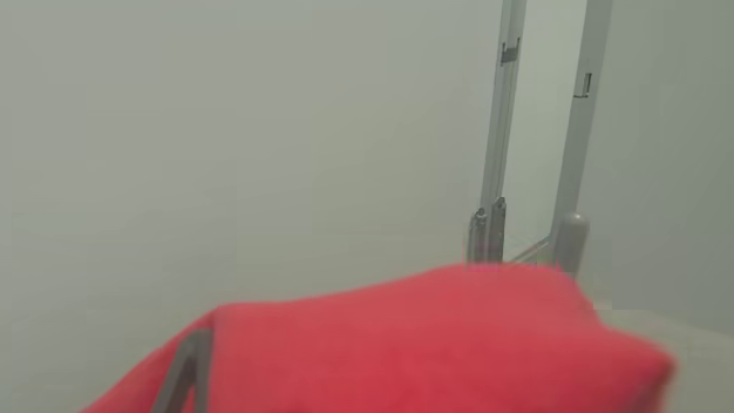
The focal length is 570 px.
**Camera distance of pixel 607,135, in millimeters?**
~951 mm

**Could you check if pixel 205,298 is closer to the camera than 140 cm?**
Yes

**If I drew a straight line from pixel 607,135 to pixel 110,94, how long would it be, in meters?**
~0.714 m

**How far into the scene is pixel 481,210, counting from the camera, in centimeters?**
~109.6 cm

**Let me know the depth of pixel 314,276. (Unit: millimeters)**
~816 mm

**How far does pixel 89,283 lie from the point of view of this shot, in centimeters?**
~55.5 cm

